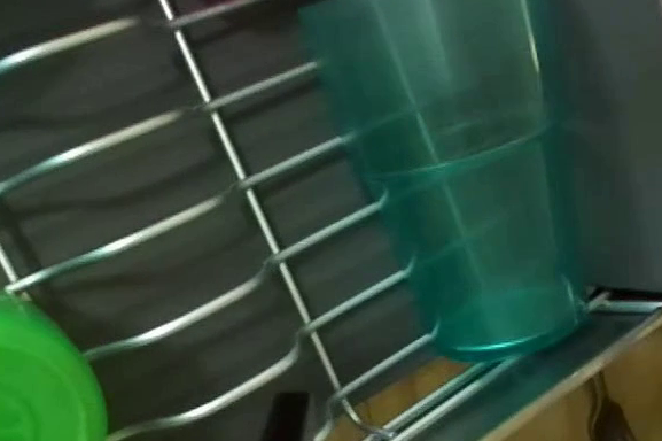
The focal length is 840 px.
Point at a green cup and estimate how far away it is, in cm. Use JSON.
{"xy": [435, 54], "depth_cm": 27.6}
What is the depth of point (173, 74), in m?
0.32
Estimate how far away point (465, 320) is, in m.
0.32
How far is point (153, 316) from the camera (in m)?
0.32
